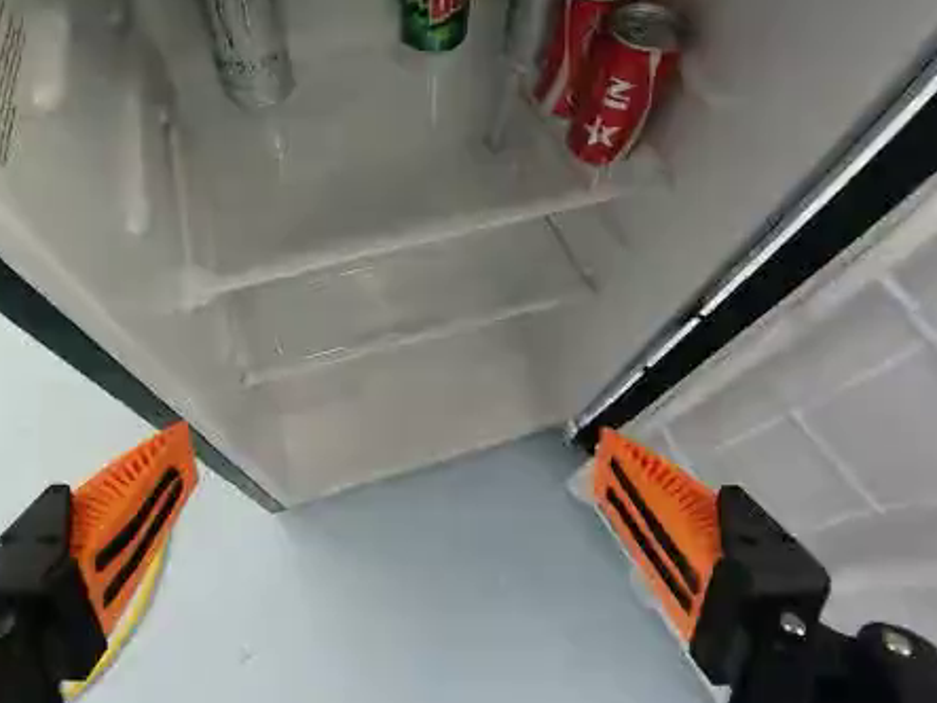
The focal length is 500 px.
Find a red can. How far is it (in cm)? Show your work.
Location: (631, 66)
Opposite edges: (586, 64), (656, 100)
Span in the image = √((656 - 586)² + (100 - 64)²) = 79 px
True span ≈ 5.7 cm
Distance = focal length · true span / span in the image = 500 · 5.7 / 79 = 36.1 cm
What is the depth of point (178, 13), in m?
0.44
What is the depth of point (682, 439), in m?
0.41
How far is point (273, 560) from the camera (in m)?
0.62
